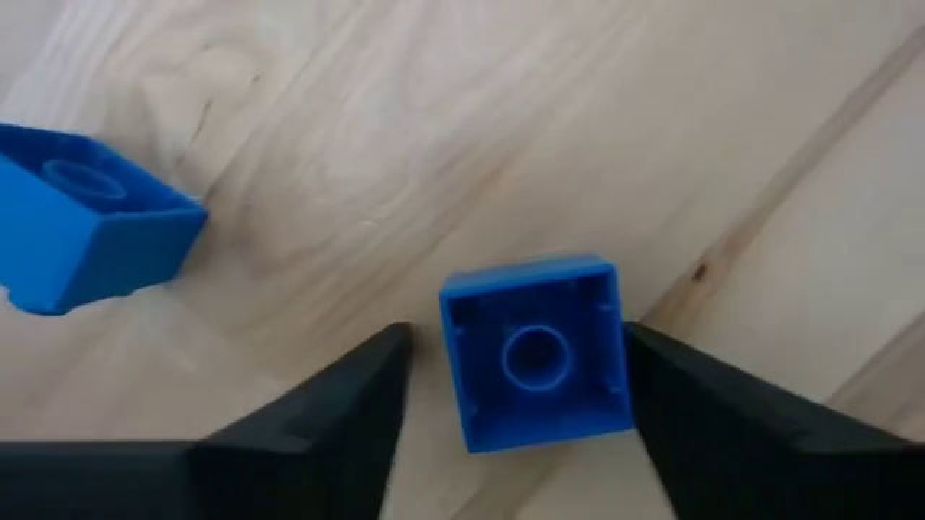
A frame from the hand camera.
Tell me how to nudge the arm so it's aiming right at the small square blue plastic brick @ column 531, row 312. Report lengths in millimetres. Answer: 4 to the right; 12 up
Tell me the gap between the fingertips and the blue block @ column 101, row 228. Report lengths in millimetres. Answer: 82
